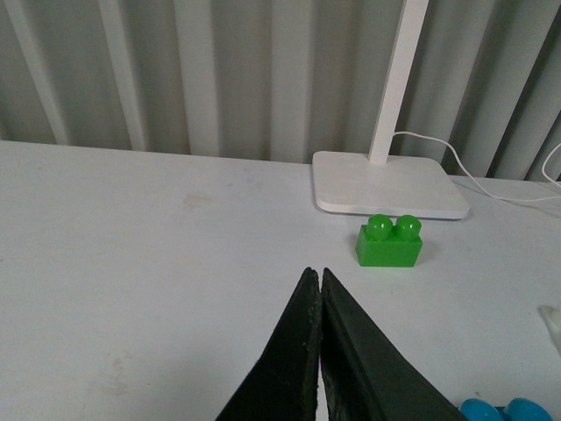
Query: Compare the surface at column 131, row 35 with the surface at column 190, row 301: which one is closer to the camera?
Result: the surface at column 190, row 301
Query: Which is farther from the spot the photo was taken from, the surface at column 356, row 371 or the surface at column 451, row 382?
Result: the surface at column 451, row 382
Query: The surface at column 526, row 219 or the surface at column 110, row 353, which one's closer?
Result: the surface at column 110, row 353
Query: How far does the camera sit from the surface at column 366, row 45?
Result: 54.7cm
Query: If I drew a straight line from the surface at column 451, row 382 to the surface at column 190, row 301, how long would it be?
Result: 24.8cm
